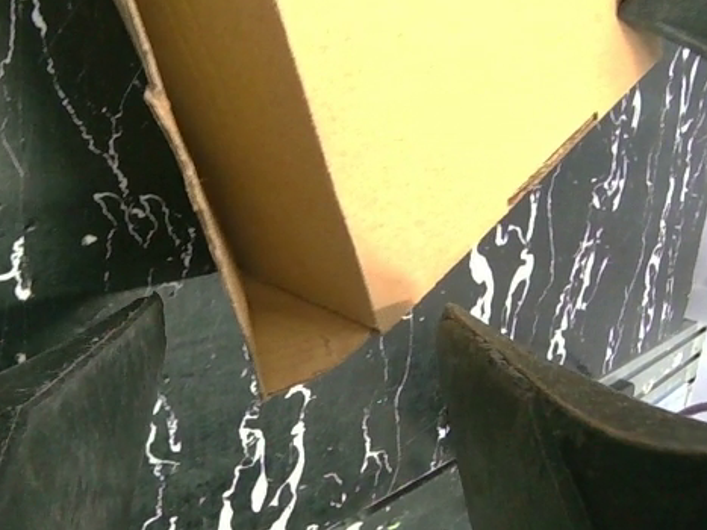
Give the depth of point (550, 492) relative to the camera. 8.6 cm.
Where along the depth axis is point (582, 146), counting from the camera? 35.2 cm.
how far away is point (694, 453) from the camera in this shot 5.8 cm.
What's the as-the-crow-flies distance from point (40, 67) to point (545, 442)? 13.2 cm.
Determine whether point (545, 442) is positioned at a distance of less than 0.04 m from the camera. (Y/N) N.
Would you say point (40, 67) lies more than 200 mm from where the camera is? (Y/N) N.
